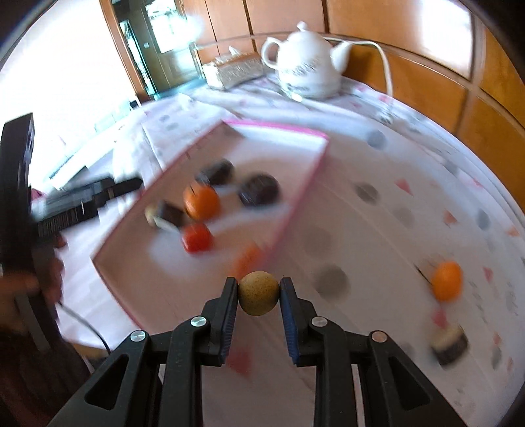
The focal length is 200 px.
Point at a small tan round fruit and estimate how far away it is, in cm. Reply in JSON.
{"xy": [259, 293], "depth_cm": 10.9}
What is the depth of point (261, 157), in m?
0.268
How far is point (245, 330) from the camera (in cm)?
15.3
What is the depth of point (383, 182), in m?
0.215
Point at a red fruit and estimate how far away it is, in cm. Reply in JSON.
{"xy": [197, 237], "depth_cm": 18.1}
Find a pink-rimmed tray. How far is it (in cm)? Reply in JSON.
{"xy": [288, 215], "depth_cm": 17.8}
